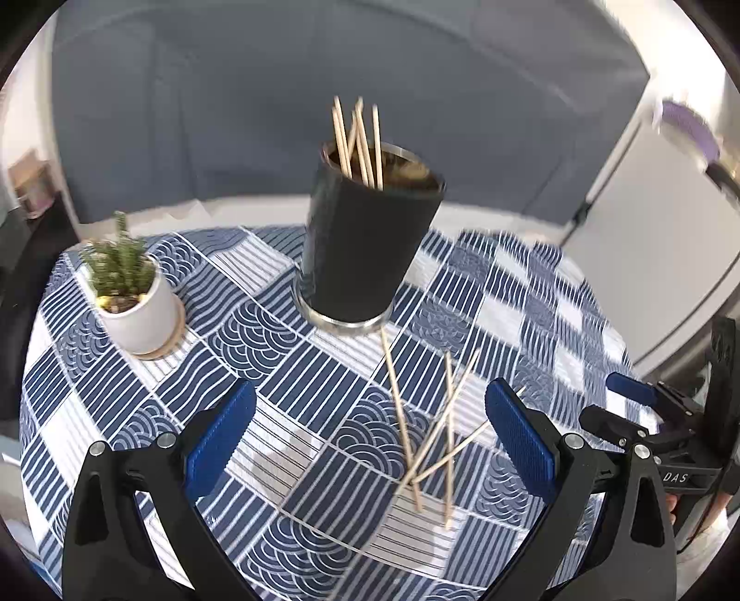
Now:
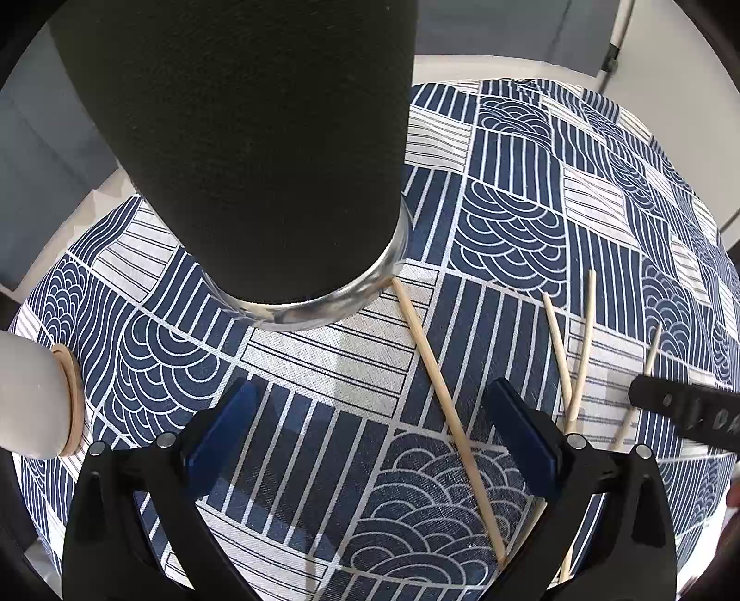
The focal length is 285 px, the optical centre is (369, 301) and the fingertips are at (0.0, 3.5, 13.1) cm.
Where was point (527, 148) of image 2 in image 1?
[467, 283]
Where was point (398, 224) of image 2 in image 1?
[390, 305]
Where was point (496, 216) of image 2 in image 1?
[435, 313]
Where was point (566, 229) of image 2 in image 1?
[472, 327]
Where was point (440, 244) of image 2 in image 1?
[404, 319]
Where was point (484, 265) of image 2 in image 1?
[421, 333]
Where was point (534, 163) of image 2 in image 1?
[467, 292]
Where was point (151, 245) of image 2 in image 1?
[257, 267]
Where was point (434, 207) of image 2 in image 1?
[406, 303]
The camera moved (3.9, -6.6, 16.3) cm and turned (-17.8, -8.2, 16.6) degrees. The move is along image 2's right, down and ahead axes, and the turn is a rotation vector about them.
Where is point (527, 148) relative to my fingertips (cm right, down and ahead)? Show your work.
Same point in image 1: (467, 283)
Lens distortion: too large to triangulate
Depth by eye ≈ 17.9 cm
Right of the camera ≈ 12.7 cm
Down from the camera ≈ -12.3 cm
From the fingertips = (right, down, depth) - fingertips = (12.7, -12.3, 17.9) - (0.0, 3.5, 13.1) = (12.7, -15.8, 4.8) cm
If I closed now, would that point be between the fingertips? no
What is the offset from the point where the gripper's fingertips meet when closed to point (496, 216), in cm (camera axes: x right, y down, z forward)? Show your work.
Same point in image 1: (435, 313)
Lens distortion: too large to triangulate
Depth by eye ≈ 15.1 cm
Right of the camera ≈ 7.5 cm
Down from the camera ≈ -5.1 cm
From the fingertips = (right, down, depth) - fingertips = (7.5, -5.1, 15.1) - (0.0, 3.5, 13.1) = (7.5, -8.6, 2.0) cm
If I closed now, would that point be between the fingertips? no
